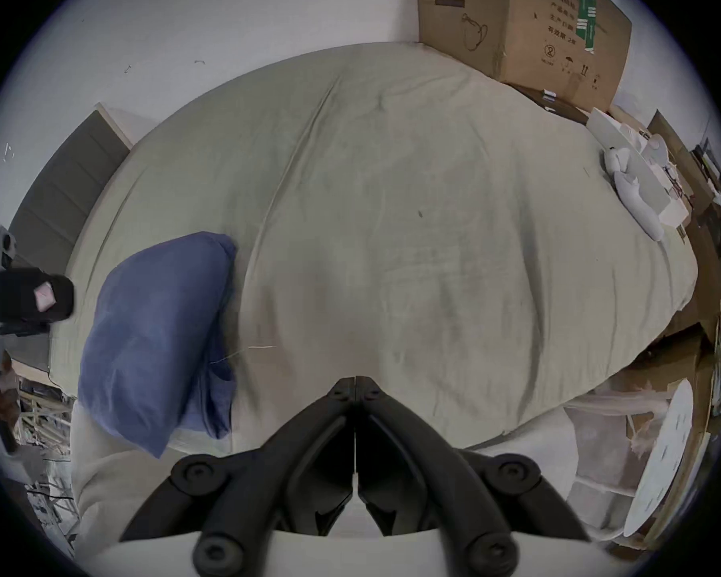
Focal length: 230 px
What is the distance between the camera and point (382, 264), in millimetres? 168 millimetres.
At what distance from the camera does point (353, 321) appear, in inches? 6.1 inches.
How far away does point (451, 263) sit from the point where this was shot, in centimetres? 16.2 centimetres.
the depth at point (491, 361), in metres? 0.133 metres.
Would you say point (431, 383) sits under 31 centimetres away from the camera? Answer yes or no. Yes.
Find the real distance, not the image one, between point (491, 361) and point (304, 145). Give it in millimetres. 293 millimetres.
